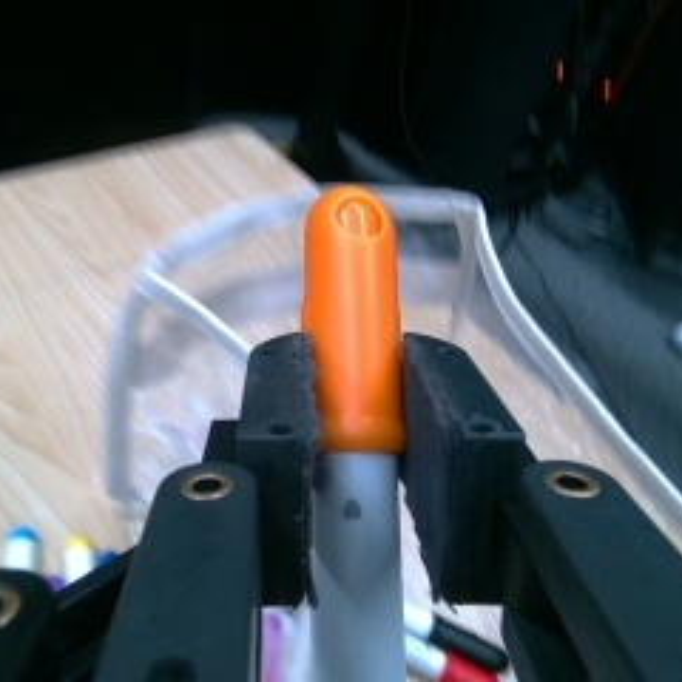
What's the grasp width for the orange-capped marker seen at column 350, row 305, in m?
About 0.018 m, judging by the image.

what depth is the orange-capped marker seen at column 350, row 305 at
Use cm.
Roughly 11.3 cm from the viewpoint.

